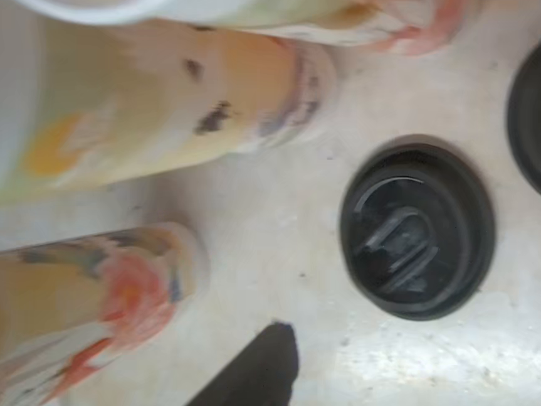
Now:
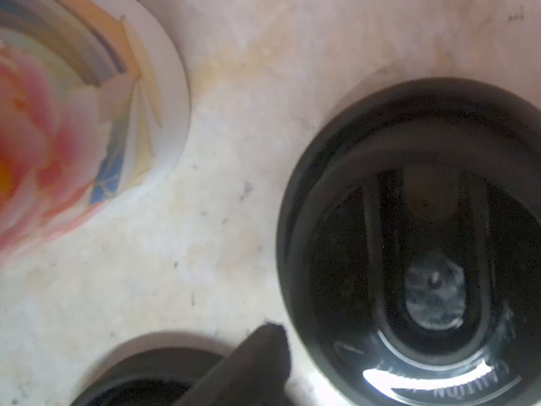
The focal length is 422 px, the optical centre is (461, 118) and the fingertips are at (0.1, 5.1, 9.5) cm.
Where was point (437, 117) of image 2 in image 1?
out of view
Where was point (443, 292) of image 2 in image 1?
out of view
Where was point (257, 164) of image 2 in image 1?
[503, 51]
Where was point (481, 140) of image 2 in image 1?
out of view
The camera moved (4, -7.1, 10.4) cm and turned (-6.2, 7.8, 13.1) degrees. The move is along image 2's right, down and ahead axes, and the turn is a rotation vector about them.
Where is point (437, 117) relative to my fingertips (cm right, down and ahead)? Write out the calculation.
In image 1: out of view, so can't triangulate
Depth by eye ≈ 10.3 cm
Right of the camera = (x - centre x) * depth / focal length = (437 - 461) * 10.3 / 422 = -0.6 cm
Down from the camera = (y - centre y) * depth / focal length = (117 - 118) * 10.3 / 422 = 0.0 cm
Offset = (right, down, depth) - fingertips = (-0.6, 0.0, 10.3) - (0.1, 5.1, 9.5) = (-0.7, -5.1, 0.8) cm
Between the fingers? no
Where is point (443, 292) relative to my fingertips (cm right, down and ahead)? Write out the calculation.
In image 1: out of view, so can't triangulate
Depth by eye ≈ 10.6 cm
Right of the camera ≈ -0.4 cm
Down from the camera ≈ 4.1 cm
Offset = (right, down, depth) - fingertips = (-0.4, 4.1, 10.6) - (0.1, 5.1, 9.5) = (-0.5, -1.0, 1.1) cm
Between the fingers? maybe
